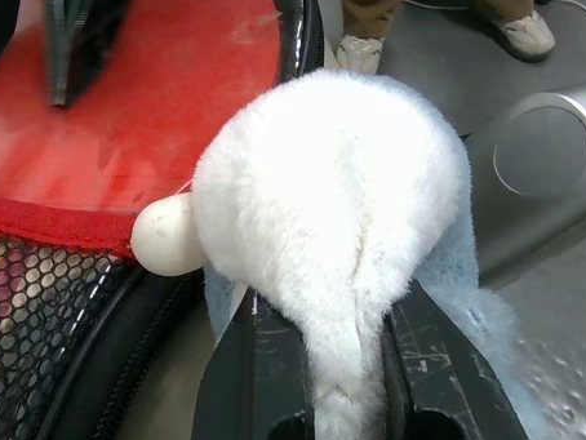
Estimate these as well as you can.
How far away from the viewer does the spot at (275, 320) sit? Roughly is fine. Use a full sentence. Relative to the camera, the spot at (275, 320) sits at a depth of 7 cm.
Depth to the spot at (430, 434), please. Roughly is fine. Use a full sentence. Looking through the camera, the spot at (430, 434) is about 6 cm away.
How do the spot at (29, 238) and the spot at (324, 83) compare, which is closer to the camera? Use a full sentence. Comparing how far the spot at (29, 238) and the spot at (324, 83) are from the camera, the nearer is the spot at (324, 83).
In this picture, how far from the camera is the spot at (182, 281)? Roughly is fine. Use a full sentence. Along the camera's viewing axis, the spot at (182, 281) is 13 cm out.
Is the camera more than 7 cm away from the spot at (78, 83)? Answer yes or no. Yes
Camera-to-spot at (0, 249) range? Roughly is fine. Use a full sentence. The distance between the lens and the spot at (0, 249) is 13 cm.
